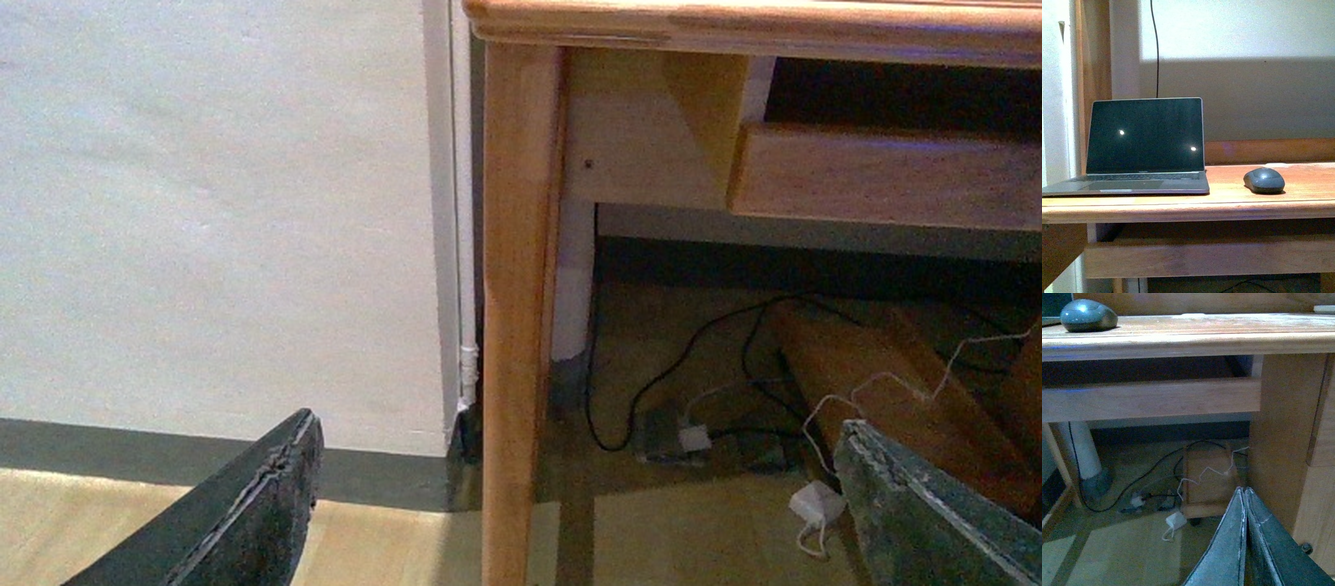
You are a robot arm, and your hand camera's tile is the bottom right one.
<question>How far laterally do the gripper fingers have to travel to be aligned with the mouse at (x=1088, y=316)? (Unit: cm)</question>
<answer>19.4 left</answer>
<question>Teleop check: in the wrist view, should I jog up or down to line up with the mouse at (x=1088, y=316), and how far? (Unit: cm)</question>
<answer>5.5 up</answer>
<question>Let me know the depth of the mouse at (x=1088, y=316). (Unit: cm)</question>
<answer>33.3</answer>
